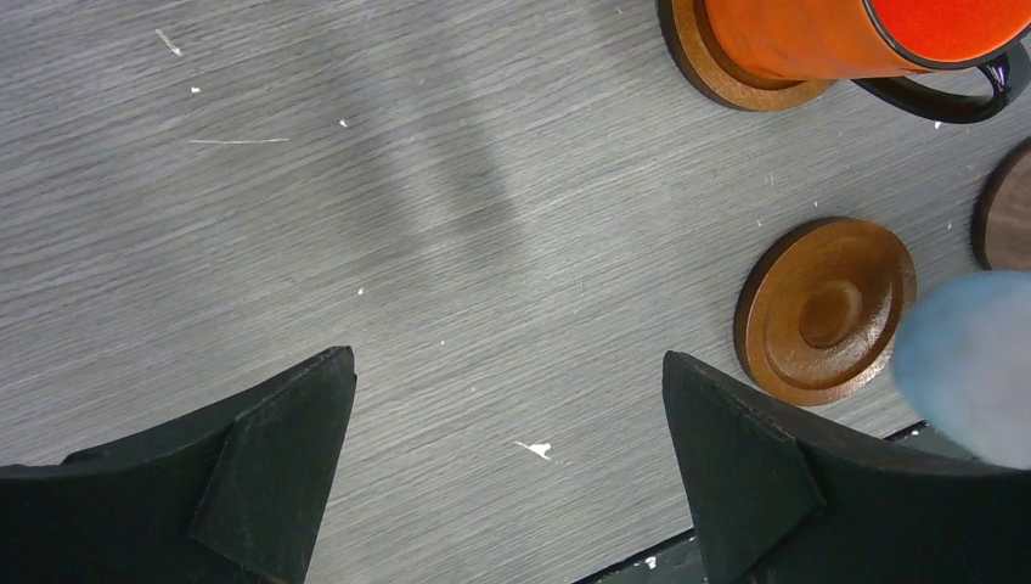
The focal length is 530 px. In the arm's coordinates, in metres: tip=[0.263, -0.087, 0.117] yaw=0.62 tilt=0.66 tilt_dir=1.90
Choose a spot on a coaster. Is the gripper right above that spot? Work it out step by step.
Coaster: at (828, 295)
Going straight down, the gripper lands at: (461, 279)
Offset right in the picture ≈ 0.202 m
Offset up in the picture ≈ -0.016 m
Picture right, in the arm's axes = (cos(yaw), sin(yaw)) = (cos(0.62), sin(0.62)) = (0.814, 0.581)
Picture up, in the arm's axes = (-sin(yaw), cos(yaw)) = (-0.581, 0.814)
Move = offset right × picture right + offset up × picture up = 0.202 × (0.814, 0.581) + (-0.016) × (-0.581, 0.814) = (0.174, 0.104) m
Target = tip + move = (0.263, -0.087) + (0.174, 0.104) = (0.437, 0.017) m
Length of the move = √(0.174² + 0.104²) = 0.203 m
Lined up (within 0.02 m)? 0.203 ≥ 0.02, so no
